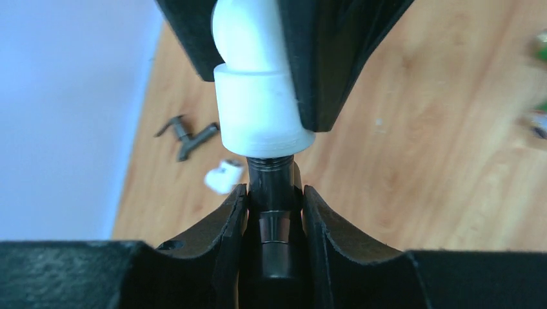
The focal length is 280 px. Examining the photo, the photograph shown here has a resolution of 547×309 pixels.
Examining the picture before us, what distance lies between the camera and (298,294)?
0.312ft

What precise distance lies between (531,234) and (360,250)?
29.9cm

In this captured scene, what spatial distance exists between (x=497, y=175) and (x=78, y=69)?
0.668 m

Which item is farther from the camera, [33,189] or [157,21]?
[157,21]

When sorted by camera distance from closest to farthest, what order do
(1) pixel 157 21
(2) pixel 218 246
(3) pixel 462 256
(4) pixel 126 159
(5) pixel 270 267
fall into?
(3) pixel 462 256
(2) pixel 218 246
(5) pixel 270 267
(1) pixel 157 21
(4) pixel 126 159

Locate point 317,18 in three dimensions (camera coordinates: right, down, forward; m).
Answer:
(0.009, -0.032, 0.065)

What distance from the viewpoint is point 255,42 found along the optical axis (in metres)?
0.083

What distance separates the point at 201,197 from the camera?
0.497 meters

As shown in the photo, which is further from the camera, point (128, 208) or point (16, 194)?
point (128, 208)

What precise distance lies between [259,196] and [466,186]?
0.271 m

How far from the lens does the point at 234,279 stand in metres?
0.099

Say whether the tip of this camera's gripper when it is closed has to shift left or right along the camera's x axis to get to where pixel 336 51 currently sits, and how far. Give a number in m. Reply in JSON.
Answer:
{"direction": "right", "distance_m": 0.018}

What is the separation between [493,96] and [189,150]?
441 mm

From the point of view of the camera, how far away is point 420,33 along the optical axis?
32.2 cm

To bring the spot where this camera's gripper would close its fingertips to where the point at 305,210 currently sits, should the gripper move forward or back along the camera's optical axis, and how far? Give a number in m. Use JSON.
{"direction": "back", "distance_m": 0.029}

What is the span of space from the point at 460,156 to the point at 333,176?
14.6 centimetres

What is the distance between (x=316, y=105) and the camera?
87mm

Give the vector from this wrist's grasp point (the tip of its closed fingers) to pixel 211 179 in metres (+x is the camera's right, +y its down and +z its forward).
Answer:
(-0.104, 0.018, 0.290)

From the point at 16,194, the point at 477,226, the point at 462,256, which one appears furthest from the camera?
the point at 16,194

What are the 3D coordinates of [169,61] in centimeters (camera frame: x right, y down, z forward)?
(-22.0, -19.5, 56.3)

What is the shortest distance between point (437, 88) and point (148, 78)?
1.817 ft

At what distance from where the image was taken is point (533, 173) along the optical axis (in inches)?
10.42

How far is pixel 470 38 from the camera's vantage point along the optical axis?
296 mm

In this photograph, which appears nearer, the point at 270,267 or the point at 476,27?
the point at 270,267

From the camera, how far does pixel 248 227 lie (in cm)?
11.4

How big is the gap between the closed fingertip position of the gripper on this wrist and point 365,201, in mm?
230

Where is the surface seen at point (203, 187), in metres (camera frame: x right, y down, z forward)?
(-0.133, 0.053, 0.496)
